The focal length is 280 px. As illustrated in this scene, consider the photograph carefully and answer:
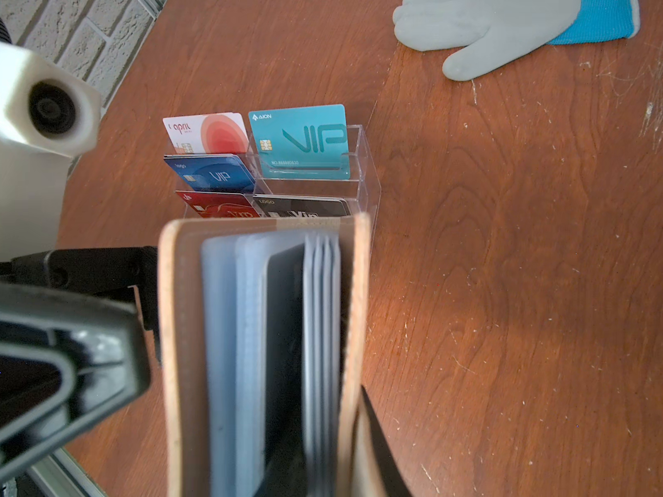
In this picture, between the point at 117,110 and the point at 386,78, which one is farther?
the point at 117,110

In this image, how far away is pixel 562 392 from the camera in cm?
21.1

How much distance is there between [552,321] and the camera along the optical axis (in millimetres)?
223

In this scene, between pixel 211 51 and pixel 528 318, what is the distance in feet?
1.855

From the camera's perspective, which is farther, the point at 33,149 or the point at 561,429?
the point at 561,429

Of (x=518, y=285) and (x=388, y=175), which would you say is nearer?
(x=518, y=285)

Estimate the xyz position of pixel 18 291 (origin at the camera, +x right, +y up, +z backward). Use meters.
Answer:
(-0.068, -0.009, -0.060)

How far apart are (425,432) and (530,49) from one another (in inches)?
13.93

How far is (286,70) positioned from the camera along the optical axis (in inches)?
15.55

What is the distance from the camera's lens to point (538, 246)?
24.0 cm

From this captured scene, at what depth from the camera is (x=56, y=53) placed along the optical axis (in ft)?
1.636

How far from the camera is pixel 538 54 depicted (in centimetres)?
28.2

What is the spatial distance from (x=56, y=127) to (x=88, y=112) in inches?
0.55

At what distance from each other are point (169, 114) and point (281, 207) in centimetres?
34.6

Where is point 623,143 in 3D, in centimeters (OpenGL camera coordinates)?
(25.0, 8.5, -23.9)

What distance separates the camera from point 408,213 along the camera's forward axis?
282 millimetres

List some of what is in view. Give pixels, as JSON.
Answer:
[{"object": "dark card", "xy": [284, 343]}, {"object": "clear acrylic stand", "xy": [364, 180]}, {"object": "tan card holder", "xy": [258, 343]}]

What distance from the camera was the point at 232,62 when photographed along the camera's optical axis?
0.440 m
